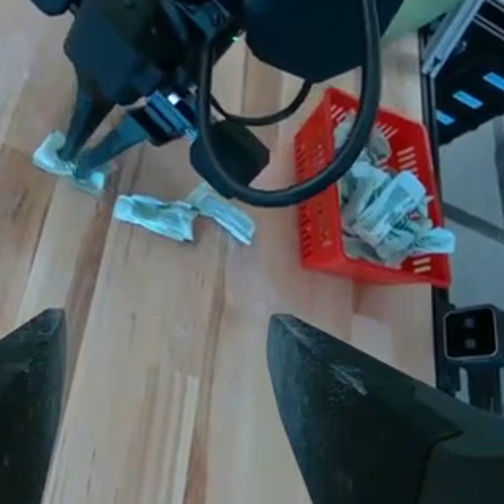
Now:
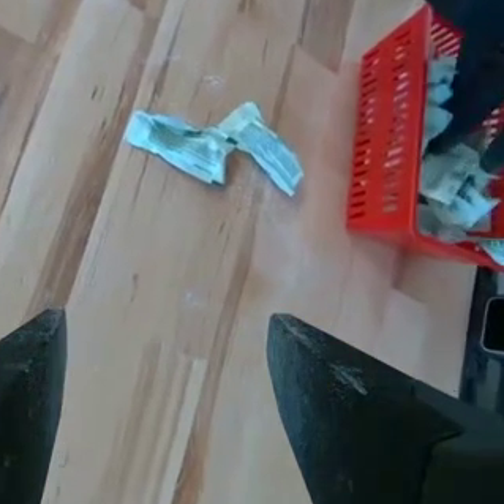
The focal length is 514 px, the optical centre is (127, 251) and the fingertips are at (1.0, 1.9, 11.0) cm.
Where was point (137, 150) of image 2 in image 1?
[124, 223]
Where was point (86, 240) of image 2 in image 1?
[93, 289]
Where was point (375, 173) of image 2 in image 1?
[314, 220]
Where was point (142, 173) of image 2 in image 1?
[130, 238]
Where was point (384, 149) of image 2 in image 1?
[318, 201]
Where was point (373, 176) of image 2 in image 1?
[313, 222]
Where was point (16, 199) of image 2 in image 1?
[39, 263]
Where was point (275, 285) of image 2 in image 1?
[249, 314]
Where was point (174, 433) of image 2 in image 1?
[179, 436]
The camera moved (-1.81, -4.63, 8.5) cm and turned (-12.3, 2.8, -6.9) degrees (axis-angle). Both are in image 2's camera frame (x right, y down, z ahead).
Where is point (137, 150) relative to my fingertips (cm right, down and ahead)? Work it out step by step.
Match in image 1: (124, 223)
Lens distortion: small
Without the rotation = (124, 223) rotated by (12.3, -2.8, 6.9) degrees = (109, 108)
Disparity in y = 108 - 150 = -42 px
Pixels from centre = 108 - 251 = -143 px
Depth = (focal length × move down - pixels from centre × move ahead) / disparity = (514 × (-4.63) - (-143) × 8.5) / (-42) = (-2379.82 - (-1215.5)) / (-42) = -1164.32 / (-42) = 27.7 cm
Right of the camera = (x - centre x) × depth / focal length = (137 - 127) × 27.7 / 514 = 0.5 cm
Down from the camera = (y - centre y) × depth / focal length = (150 - 251) × 27.7 / 514 = -5.4 cm
Offset = (right, down, depth) - fingertips = (0.5, -5.4, 27.7) - (1.0, 1.9, 11.0) = (-0.5, -7.3, 16.7) cm
If I closed now, would that point be between the fingertips? no
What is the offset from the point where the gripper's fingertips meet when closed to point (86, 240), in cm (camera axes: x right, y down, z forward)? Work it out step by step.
Match in image 1: (93, 289)
Lens distortion: small
Without the rotation = (93, 289) rotated by (12.3, -2.8, 6.9) degrees = (70, 172)
Disparity in y = 172 - 240 = -68 px
Pixels from centre = 172 - 251 = -79 px
Depth = (focal length × move down - pixels from centre × move ahead) / disparity = (514 × (-4.63) - (-79) × 8.5) / (-68) = (-2379.82 - (-671.5)) / (-68) = -1708.32 / (-68) = 25.1 cm
Right of the camera = (x - centre x) × depth / focal length = (86 - 127) × 25.1 / 514 = -2.0 cm
Down from the camera = (y - centre y) × depth / focal length = (240 - 251) × 25.1 / 514 = -0.5 cm
Offset = (right, down, depth) - fingertips = (-2.0, -0.5, 25.1) - (1.0, 1.9, 11.0) = (-3.0, -2.4, 14.1) cm
If I closed now, would that point be between the fingertips? no
